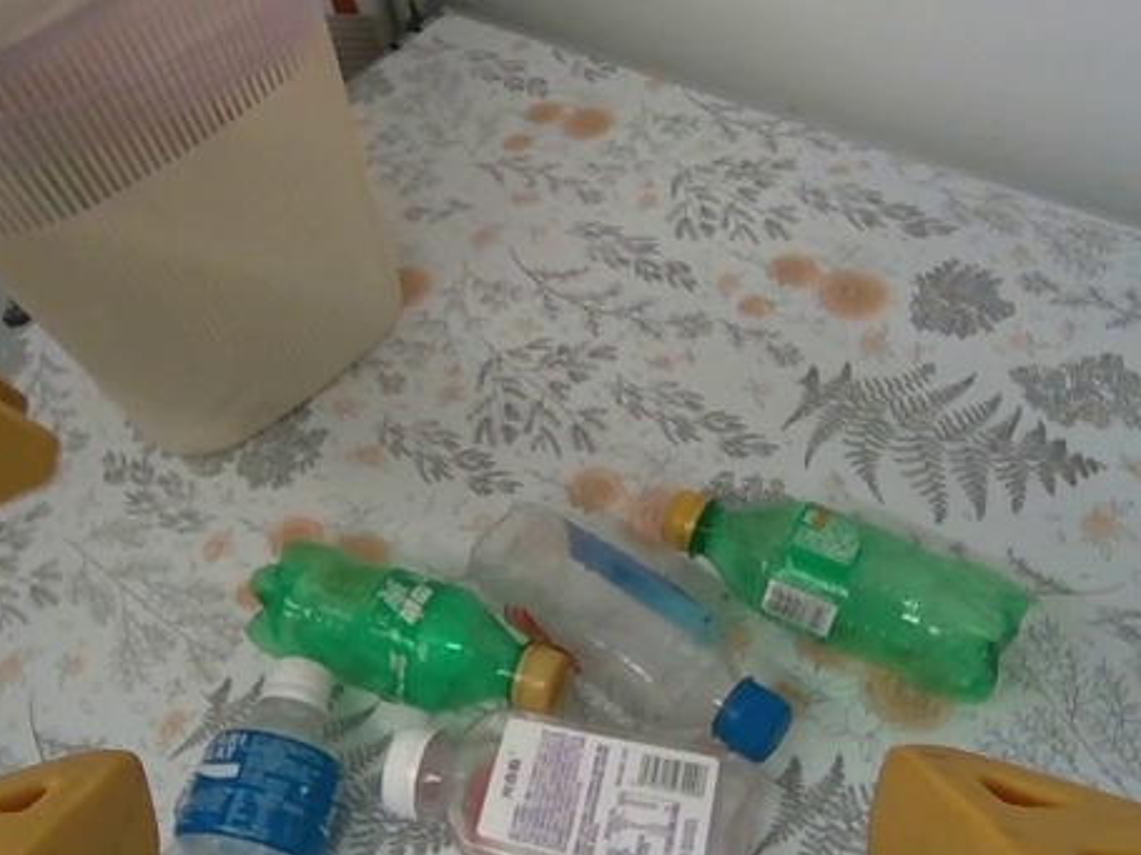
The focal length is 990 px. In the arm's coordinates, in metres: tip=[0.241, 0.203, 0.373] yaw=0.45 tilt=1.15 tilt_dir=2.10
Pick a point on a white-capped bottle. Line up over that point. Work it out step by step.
White-capped bottle: at (595, 811)
Where the gripper would land: below the image
Error right in the image ≈ -0.025 m
Error up in the image ≈ 0.105 m
Image right, in the arm's axes = (cos(yaw), sin(yaw)) = (cos(0.45), sin(0.45)) = (0.900, 0.435)
Image up, in the arm's axes = (-sin(yaw), cos(yaw)) = (-0.435, 0.900)
Move = error right × image right + error up × image up = -0.025 × (0.900, 0.435) + 0.105 × (-0.435, 0.900) = (-0.068, 0.084) m
Goal = tip + move = (0.241, 0.203) + (-0.068, 0.084) = (0.173, 0.287) m
Distance to move = √((-0.068)² + 0.084²) = 0.108 m
Lined up before moving (within 0.02 m)? 0.108 ≥ 0.02, so no
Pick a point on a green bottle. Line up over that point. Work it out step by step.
Green bottle: at (936, 618)
Where the gripper would land: below the image
Error right in the image ≈ 0.125 m
Error up in the image ≈ 0.169 m
Image right, in the arm's axes = (cos(yaw), sin(yaw)) = (cos(0.45), sin(0.45)) = (0.900, 0.435)
Image up, in the arm's axes = (-sin(yaw), cos(yaw)) = (-0.435, 0.900)
Move = error right × image right + error up × image up = 0.125 × (0.900, 0.435) + 0.169 × (-0.435, 0.900) = (0.039, 0.206) m
Goal = tip + move = (0.241, 0.203) + (0.039, 0.206) = (0.280, 0.409) m
Distance to move = √(0.039² + 0.206²) = 0.210 m
Lined up before moving (within 0.02 m)? 0.210 ≥ 0.02, so no
